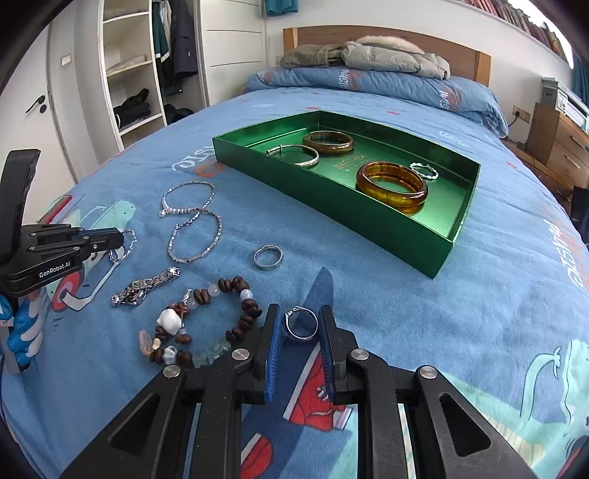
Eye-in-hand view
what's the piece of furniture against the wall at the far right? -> It's a wooden cabinet with drawers, like a nightstand.
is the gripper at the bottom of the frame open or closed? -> It's slightly open, with its fingertips on either side of a silver ring.
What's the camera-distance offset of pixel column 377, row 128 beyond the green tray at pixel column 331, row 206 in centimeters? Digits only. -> 13.0
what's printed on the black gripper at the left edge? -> It has "GenRobot.AI" printed on it in white.
